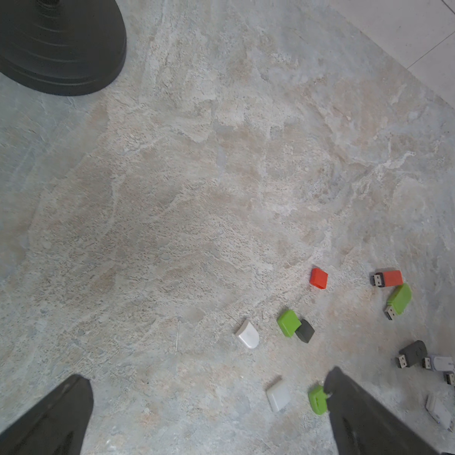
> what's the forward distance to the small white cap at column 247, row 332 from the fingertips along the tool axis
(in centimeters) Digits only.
9.5
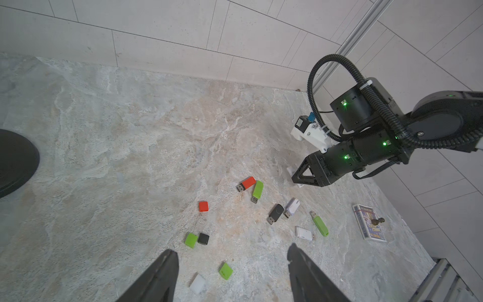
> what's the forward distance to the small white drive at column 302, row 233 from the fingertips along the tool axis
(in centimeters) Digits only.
19.5
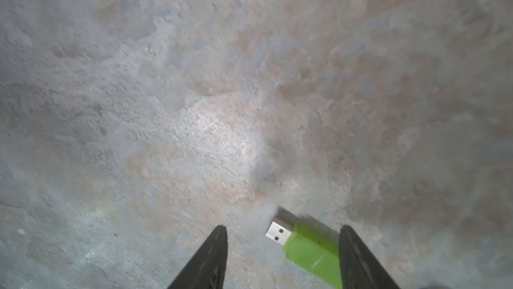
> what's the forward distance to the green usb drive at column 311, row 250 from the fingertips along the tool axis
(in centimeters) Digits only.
0.5
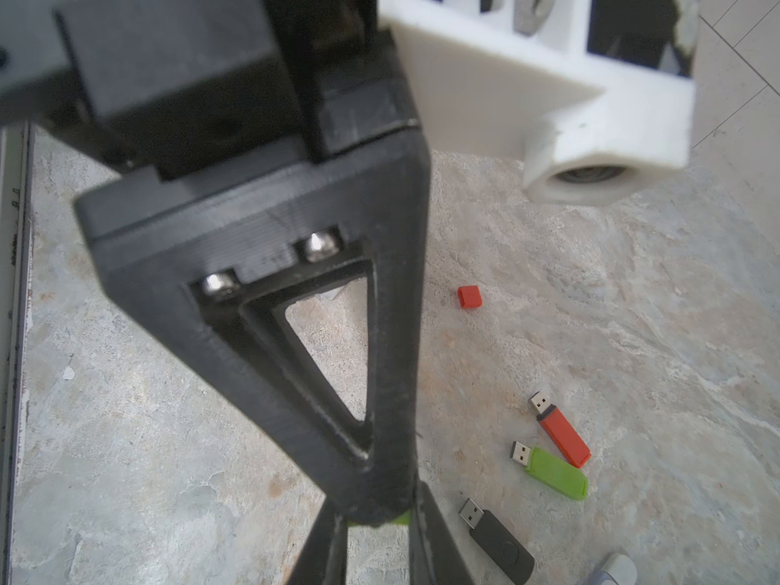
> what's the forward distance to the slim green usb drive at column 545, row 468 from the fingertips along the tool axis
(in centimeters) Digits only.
10.0
